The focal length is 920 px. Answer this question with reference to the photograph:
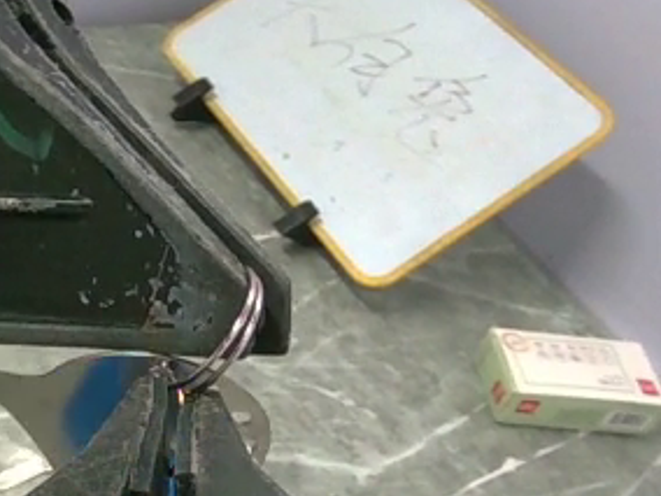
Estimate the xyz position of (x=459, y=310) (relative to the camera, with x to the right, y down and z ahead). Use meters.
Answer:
(0.090, 0.046, 0.671)

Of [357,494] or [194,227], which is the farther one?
[357,494]

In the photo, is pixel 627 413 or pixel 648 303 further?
pixel 648 303

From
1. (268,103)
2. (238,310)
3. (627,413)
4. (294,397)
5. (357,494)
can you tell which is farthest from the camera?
(268,103)

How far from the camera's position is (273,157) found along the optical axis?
678 mm

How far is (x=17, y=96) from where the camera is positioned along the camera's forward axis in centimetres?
15.8

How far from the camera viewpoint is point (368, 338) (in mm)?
616

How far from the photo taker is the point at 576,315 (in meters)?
0.72

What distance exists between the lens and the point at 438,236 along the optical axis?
24.63 inches

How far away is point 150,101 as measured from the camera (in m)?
0.73

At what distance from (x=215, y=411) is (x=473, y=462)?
0.46 meters

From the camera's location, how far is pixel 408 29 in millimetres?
721

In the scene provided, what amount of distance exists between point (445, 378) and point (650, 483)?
144 millimetres

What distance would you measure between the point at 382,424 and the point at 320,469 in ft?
0.20

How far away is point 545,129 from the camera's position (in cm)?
65.5

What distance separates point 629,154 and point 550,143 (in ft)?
0.29

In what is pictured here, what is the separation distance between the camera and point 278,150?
26.82 inches

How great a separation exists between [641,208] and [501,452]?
233 millimetres

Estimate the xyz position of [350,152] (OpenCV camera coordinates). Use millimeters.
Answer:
(12, -68, 671)

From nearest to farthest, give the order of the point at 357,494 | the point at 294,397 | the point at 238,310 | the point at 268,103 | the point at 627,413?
1. the point at 238,310
2. the point at 357,494
3. the point at 294,397
4. the point at 627,413
5. the point at 268,103

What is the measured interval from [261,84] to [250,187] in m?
0.08

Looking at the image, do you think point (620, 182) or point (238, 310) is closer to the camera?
point (238, 310)

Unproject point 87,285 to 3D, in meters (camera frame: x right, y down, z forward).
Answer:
(-0.042, 0.006, 0.153)
